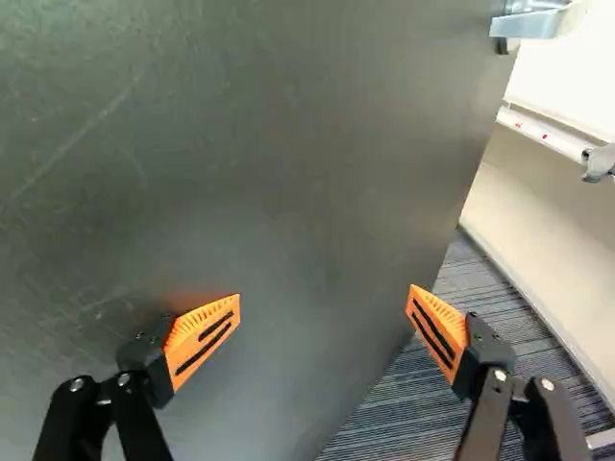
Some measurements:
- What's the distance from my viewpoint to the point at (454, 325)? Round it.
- about 13 centimeters
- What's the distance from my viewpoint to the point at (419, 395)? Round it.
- about 83 centimeters
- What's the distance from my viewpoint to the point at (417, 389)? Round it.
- about 84 centimeters
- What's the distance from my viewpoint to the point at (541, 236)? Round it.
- about 92 centimeters
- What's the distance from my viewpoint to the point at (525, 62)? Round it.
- about 74 centimeters
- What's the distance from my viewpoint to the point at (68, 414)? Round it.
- about 8 centimeters
